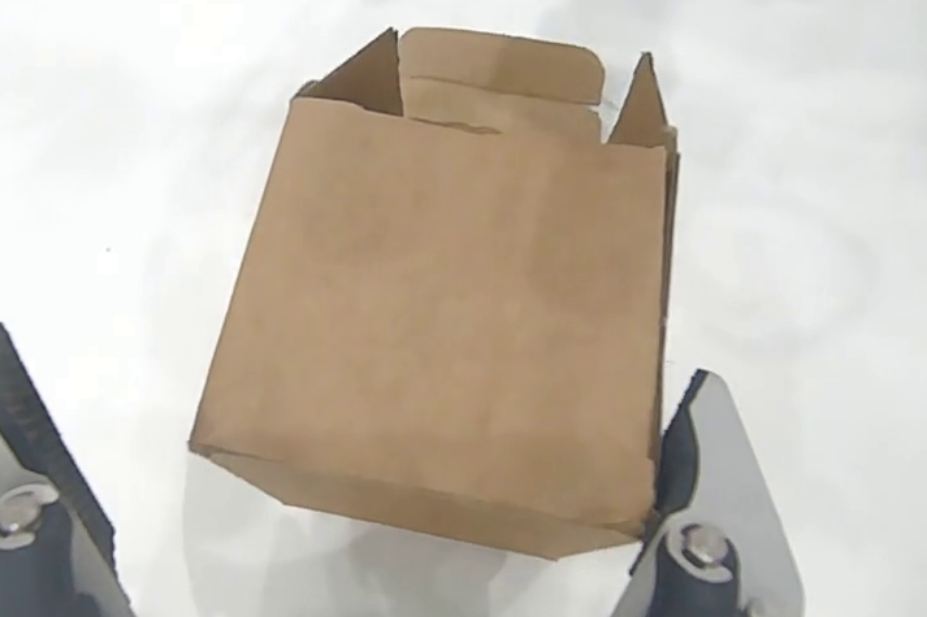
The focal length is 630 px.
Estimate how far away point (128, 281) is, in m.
0.215
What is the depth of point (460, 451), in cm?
9.6
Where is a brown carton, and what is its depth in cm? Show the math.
Location: (441, 343)
Edges: (249, 238), (662, 320)
Size in pixels = √((662 − 249)² + (320 − 238)²) = 421 px
True size ≈ 7.2 cm
Distance from the camera = focal length × true size ÷ size in pixels = 630 × 7.2 ÷ 421 = 10.8 cm
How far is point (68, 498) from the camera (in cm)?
9.1
